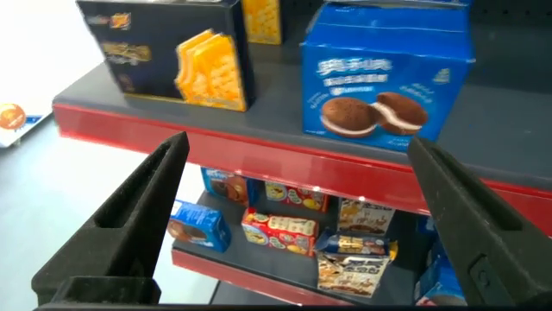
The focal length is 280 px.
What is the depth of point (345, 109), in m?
0.250
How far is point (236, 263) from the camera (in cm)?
60.9
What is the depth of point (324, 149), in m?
0.271
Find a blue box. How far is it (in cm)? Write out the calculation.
Position in the image: (388, 56)
Endpoints: (302, 74), (463, 82)
Apparent size = √((463 - 302)² + (82 - 74)²) = 161 px
Actual size ≈ 12.0 cm
Depth = focal length · actual size / apparent size = 280 · 12.0 / 161 = 20.9 cm
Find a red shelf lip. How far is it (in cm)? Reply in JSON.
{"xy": [246, 280], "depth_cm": 60.7}
